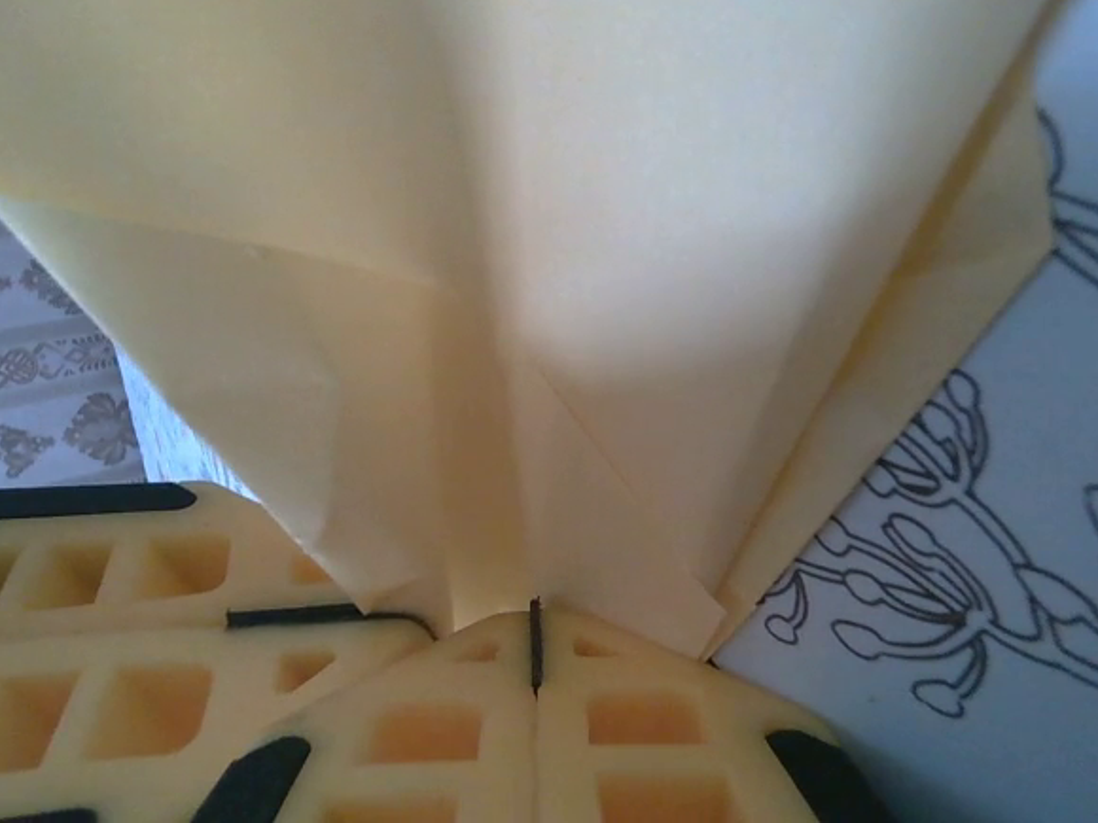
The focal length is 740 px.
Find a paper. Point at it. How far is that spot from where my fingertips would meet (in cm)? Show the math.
Where the fingertips would meet: pixel (537, 649), depth ≈ 9.3 cm
Paper: pixel (498, 227), depth ≈ 6.4 cm
Forward = object depth - fingertip depth = 6.4 - 9.3 = -2.9 cm
Right of the fingertips ≈ -0.4 cm
Down from the fingertips ≈ -4.8 cm
Distance = √(forward² + right² + down²) = √((-2.9)² + (-0.4)² + (-4.8)²) = 5.6 cm
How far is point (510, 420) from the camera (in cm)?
7.5
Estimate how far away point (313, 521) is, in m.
0.077
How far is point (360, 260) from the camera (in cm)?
6.5
